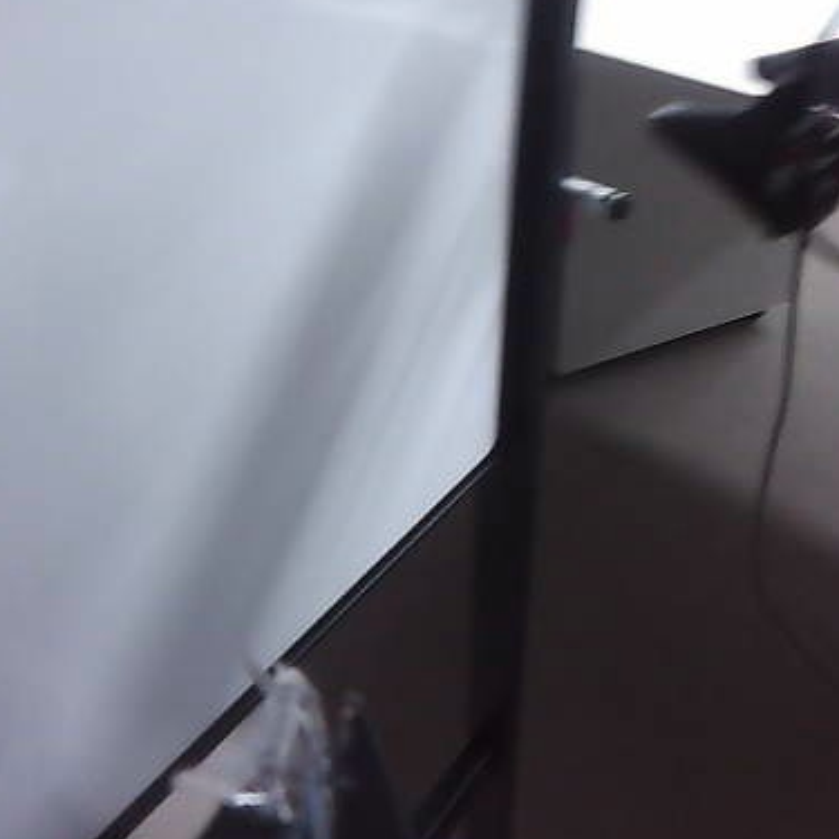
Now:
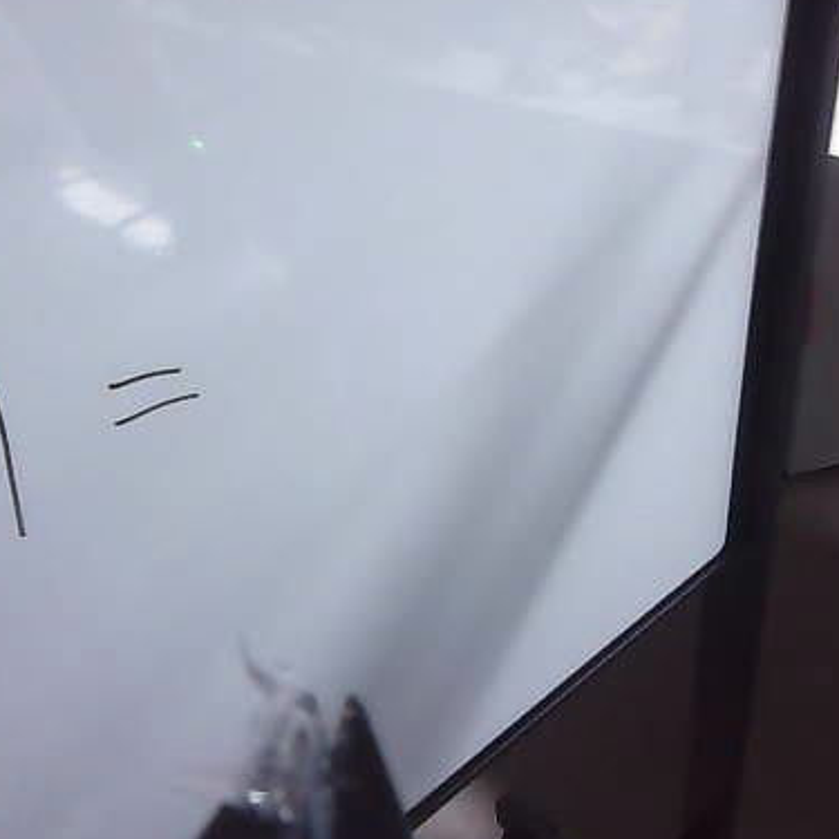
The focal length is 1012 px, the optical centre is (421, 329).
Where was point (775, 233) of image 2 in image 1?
[530, 107]
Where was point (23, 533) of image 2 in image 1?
out of view
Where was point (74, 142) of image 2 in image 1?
out of view
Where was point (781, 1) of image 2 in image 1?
out of view
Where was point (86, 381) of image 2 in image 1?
out of view
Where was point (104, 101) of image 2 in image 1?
out of view
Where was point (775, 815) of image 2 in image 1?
[555, 698]
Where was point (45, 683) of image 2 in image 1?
out of view
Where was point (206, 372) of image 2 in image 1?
out of view
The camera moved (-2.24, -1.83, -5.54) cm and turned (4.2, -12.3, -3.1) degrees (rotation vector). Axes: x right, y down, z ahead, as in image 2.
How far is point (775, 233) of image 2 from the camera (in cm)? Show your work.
Same point in image 1: (530, 107)
Lens distortion: small
Corrected for the turn = (530, 107) rotated by (-4.2, 12.3, 3.1) degrees = (766, 187)
Disparity in y = 187 - 233 = -46 px
Pixels from centre = 187 - 329 = -142 px
Depth = (focal length · move down - pixels from centre · move ahead) / disparity = (1012 · (-1.83) - (-142) · (-5.54)) / (-46) = (-1851.96 - 786.68) / (-46) = -2638.64 / (-46) = 57.4 cm
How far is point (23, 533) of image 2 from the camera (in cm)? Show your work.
Same point in image 1: out of view, so can't triangulate
Depth by eye ≈ 32.4 cm
